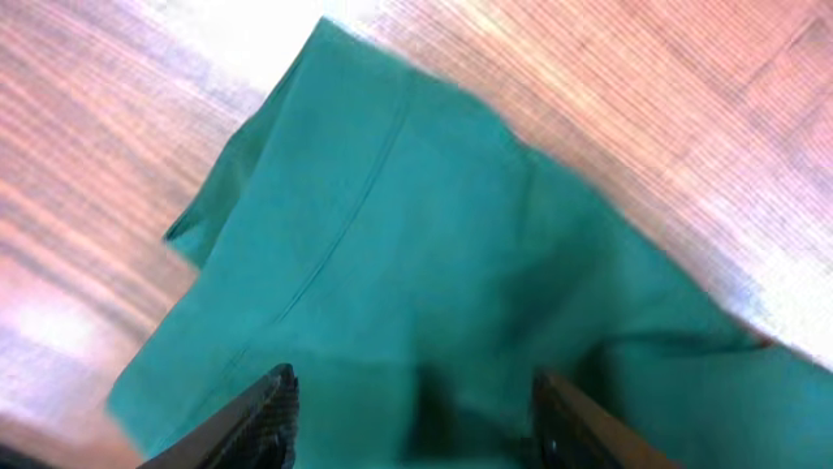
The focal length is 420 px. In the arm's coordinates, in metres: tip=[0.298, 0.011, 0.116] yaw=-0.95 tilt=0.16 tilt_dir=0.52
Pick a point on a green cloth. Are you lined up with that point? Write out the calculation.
Green cloth: at (423, 266)
Going straight down, the gripper lands at: (411, 232)
Offset right in the picture ≈ 0.006 m
Offset up in the picture ≈ -0.019 m
Picture right, in the arm's axes = (cos(yaw), sin(yaw)) = (cos(-0.95), sin(-0.95)) = (0.582, -0.813)
Picture up, in the arm's axes = (-sin(yaw), cos(yaw)) = (0.813, 0.582)
Move = offset right * picture right + offset up * picture up = 0.006 * (0.582, -0.813) + (-0.019) * (0.813, 0.582) = (-0.012, -0.016) m
Goal = tip + move = (0.298, 0.011) + (-0.012, -0.016) = (0.286, -0.005) m
Distance to move = sqrt((-0.012)^2 + (-0.016)^2) = 0.02000 m
Lined up (within 0.02 m)? 0.02000 >= 0.02, so no
